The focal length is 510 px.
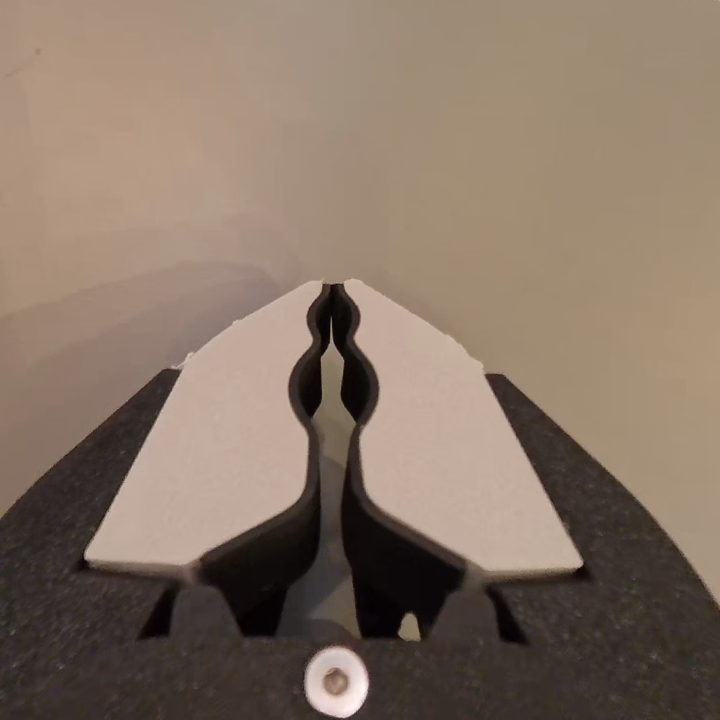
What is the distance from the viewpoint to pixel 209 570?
0.211 ft

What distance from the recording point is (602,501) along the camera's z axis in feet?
0.247

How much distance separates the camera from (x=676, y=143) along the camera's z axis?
221 mm

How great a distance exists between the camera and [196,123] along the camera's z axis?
0.174 metres

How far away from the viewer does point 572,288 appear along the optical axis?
18.9 cm

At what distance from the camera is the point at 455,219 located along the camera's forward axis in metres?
0.187

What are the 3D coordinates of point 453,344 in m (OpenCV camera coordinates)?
(0.018, -0.004, 0.103)

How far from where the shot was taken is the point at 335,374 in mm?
161

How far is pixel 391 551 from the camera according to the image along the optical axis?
0.071 m

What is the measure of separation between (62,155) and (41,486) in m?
0.135

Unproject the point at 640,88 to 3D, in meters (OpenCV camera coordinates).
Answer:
(0.122, -0.121, 0.225)

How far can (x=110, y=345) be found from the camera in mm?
148

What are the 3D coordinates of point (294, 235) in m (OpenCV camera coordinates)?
(-0.023, -0.043, 0.171)

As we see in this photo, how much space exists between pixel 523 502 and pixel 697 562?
0.134 meters
